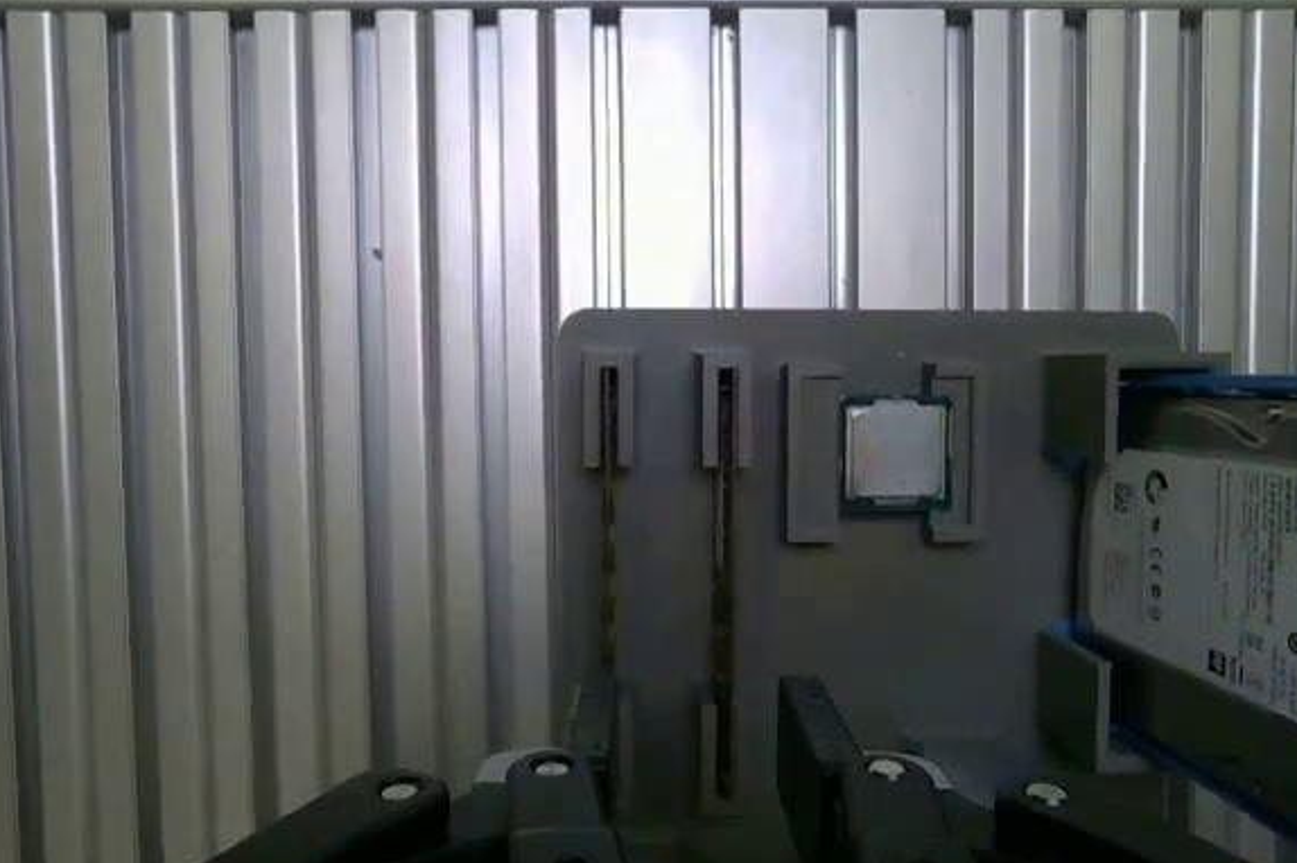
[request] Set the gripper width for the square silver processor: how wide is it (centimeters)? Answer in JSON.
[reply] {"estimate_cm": 3.2}
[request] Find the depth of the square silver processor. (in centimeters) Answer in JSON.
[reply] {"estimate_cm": 28.1}
